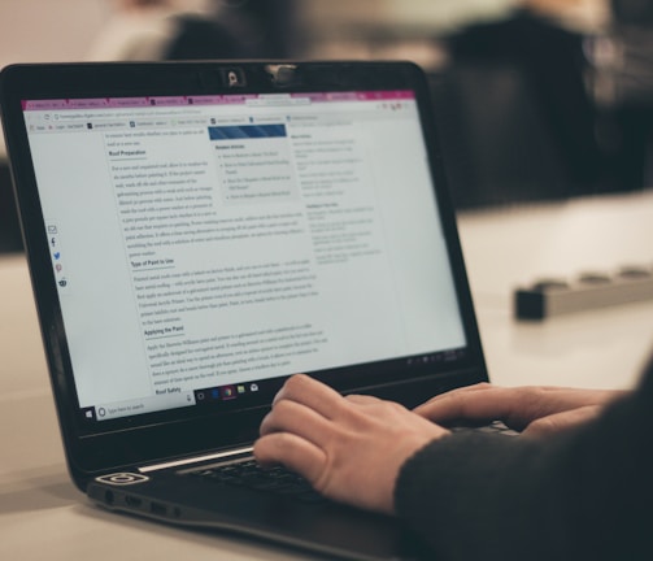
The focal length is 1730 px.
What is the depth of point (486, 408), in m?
1.237
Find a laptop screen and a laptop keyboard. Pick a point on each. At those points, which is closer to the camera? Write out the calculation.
Laptop screen: pixel (240, 242), depth ≈ 129.8 cm
Laptop keyboard: pixel (287, 477), depth ≈ 114.5 cm
Depths: 114.5 < 129.8
Closer to the camera: laptop keyboard
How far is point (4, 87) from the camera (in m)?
1.222
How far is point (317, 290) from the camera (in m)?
1.330
